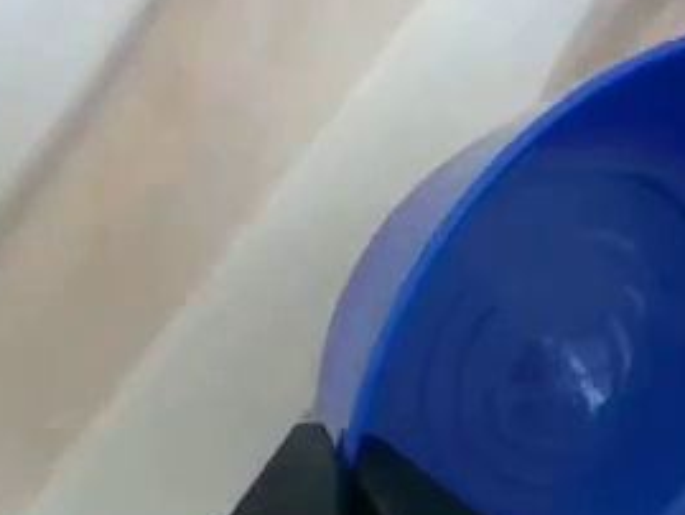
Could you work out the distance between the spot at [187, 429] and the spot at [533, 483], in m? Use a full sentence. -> The vector from the spot at [187, 429] to the spot at [533, 483] has a length of 0.091 metres.
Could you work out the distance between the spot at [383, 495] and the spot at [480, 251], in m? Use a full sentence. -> The vector from the spot at [383, 495] to the spot at [480, 251] has a length of 0.068 metres.
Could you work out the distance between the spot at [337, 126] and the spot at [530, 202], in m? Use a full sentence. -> The vector from the spot at [337, 126] to the spot at [530, 202] has a length of 0.081 metres.
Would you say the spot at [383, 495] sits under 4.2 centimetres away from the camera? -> Nope.
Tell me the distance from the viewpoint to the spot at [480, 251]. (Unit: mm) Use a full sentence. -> The spot at [480, 251] is at a depth of 144 millimetres.
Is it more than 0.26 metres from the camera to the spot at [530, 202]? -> Nope.
